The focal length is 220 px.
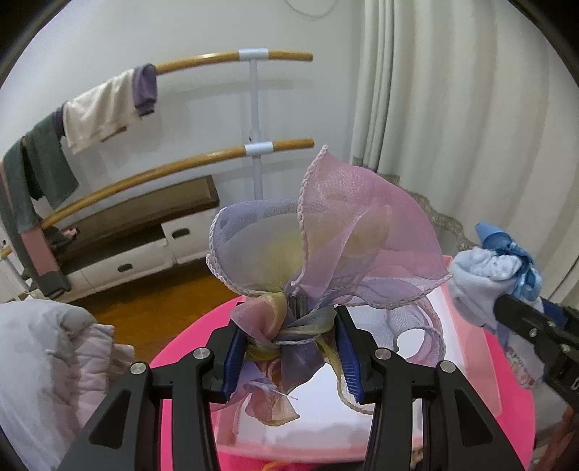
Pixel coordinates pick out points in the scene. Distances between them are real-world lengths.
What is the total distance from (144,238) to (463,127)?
1.582 meters

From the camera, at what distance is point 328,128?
130.3 centimetres

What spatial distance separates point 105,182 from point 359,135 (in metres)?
1.648

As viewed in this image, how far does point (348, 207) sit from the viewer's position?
0.089m

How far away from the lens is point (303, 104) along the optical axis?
1.130 meters

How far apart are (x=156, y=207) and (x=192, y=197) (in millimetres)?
199

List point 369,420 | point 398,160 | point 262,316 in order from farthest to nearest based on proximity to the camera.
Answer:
point 398,160
point 369,420
point 262,316

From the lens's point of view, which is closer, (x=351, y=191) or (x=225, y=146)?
(x=351, y=191)

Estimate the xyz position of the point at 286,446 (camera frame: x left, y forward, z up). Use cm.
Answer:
(0.2, 15.0, -17.7)

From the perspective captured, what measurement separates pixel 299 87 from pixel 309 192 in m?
1.329

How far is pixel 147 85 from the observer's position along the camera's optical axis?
51.9cm

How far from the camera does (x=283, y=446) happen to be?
150mm

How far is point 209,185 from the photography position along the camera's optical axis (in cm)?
114.5

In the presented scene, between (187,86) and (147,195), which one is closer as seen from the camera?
(187,86)

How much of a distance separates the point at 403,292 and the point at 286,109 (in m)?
1.331

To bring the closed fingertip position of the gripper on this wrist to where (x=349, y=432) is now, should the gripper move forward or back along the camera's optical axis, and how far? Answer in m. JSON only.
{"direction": "forward", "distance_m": 0.026}

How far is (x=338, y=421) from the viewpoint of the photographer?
0.166m

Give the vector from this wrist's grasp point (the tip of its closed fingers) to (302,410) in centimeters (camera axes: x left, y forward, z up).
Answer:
(-1.3, 4.6, -11.5)

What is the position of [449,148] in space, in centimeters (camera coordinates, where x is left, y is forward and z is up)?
(-74.7, 76.9, 48.2)

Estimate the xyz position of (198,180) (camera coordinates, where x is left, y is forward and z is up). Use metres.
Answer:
(0.523, 1.194, 0.419)

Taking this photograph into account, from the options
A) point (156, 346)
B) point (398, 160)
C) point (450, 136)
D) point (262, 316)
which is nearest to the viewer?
point (262, 316)

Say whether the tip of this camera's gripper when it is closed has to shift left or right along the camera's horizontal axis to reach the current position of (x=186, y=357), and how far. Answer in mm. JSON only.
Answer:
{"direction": "left", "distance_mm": 36}

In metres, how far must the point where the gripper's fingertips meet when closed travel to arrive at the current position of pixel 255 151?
0.961

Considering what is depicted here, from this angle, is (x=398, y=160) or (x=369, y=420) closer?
(x=369, y=420)

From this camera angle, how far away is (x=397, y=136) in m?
1.005

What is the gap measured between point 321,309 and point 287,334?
19 millimetres

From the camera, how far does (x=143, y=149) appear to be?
36.83 inches
